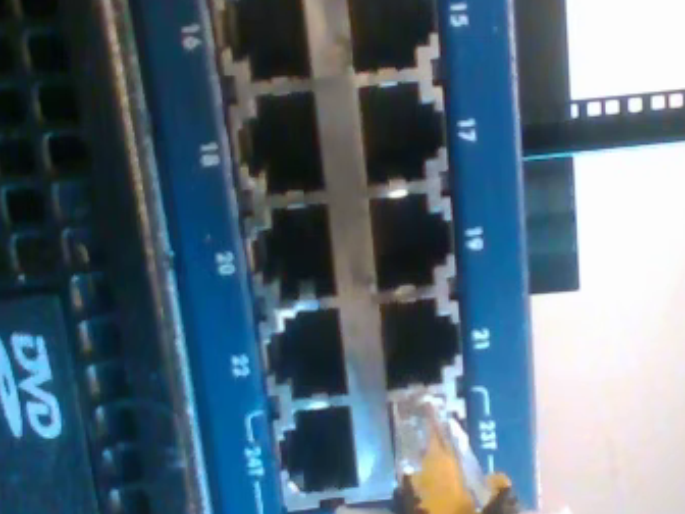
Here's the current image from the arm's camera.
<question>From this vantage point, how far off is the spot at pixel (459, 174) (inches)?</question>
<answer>It's 6.1 inches away.</answer>
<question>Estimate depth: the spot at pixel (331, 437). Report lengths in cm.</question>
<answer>I'd estimate 16.8 centimeters.</answer>
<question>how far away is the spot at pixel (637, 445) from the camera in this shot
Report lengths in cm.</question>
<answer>It's roughly 338.0 centimeters from the lens.</answer>
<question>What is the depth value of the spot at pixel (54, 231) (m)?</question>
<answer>Close to 0.146 meters.</answer>
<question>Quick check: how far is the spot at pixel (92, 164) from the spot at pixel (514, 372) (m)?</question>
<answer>0.061 meters</answer>
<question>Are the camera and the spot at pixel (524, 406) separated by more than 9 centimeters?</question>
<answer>yes</answer>
